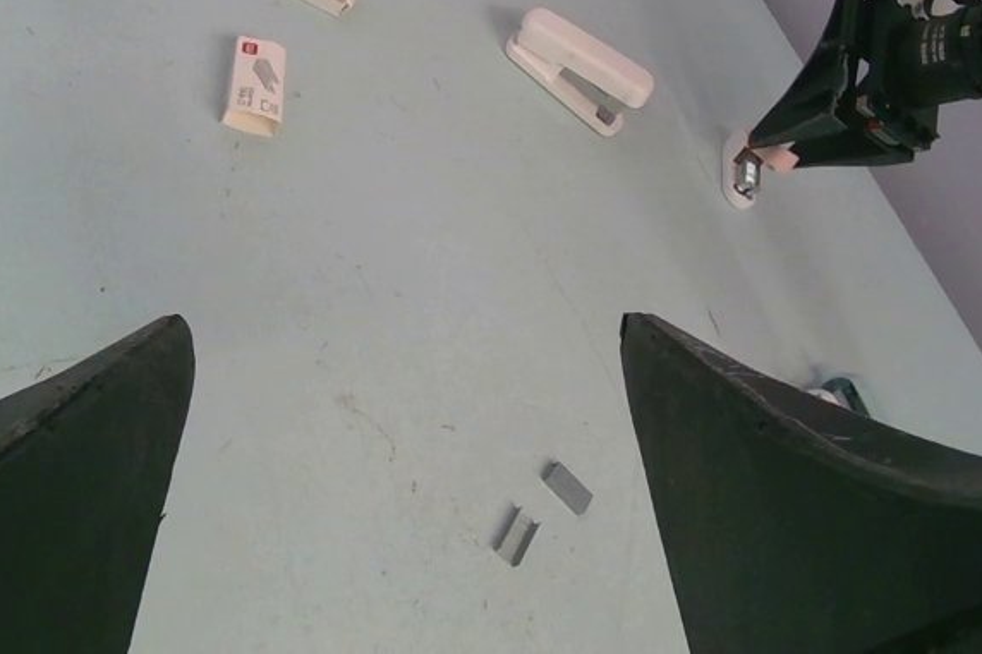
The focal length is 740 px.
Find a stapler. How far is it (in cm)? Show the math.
Pixel: (600, 83)
Endpoints: (523, 27), (630, 107)
Span in pixels = √((630 − 523)² + (107 − 27)²) = 134 px
Actual span ≈ 9.5 cm
Distance from the camera = focal length × actual span / span in pixels = 740 × 9.5 / 134 = 52.5 cm
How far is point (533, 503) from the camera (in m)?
0.382
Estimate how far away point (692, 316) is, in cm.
50.4
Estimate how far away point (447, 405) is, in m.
0.386
